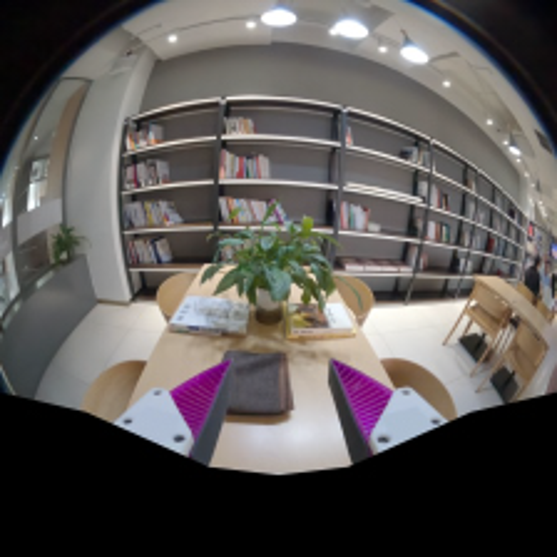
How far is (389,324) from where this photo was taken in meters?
2.011

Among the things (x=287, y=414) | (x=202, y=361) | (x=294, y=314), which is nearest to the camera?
(x=287, y=414)

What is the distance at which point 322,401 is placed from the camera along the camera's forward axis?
45.0cm

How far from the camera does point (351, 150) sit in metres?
1.653

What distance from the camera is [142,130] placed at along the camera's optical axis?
143.7 centimetres

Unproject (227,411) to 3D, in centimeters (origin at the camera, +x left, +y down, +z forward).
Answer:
(11.3, 29.3, 40.2)

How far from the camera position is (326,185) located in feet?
5.810

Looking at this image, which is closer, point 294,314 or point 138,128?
point 294,314

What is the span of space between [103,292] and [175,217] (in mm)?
1278

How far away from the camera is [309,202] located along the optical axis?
2.059 meters

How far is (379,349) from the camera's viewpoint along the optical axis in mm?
1691

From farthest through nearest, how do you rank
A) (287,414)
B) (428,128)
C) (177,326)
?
(428,128) → (177,326) → (287,414)

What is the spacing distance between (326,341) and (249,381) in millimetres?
298

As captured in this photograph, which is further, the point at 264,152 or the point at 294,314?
the point at 264,152

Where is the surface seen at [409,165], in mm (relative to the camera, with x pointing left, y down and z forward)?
(-1292, -1118, 1655)

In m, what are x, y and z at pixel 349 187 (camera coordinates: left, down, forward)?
(-0.643, -0.824, 1.802)

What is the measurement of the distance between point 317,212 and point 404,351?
1.579 m

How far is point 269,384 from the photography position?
0.454 m

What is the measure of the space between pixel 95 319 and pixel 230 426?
7.536 ft

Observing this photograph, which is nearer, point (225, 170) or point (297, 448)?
point (297, 448)

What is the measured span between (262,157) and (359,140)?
1.021m

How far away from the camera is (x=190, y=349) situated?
0.585 metres

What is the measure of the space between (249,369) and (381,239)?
7.622 ft
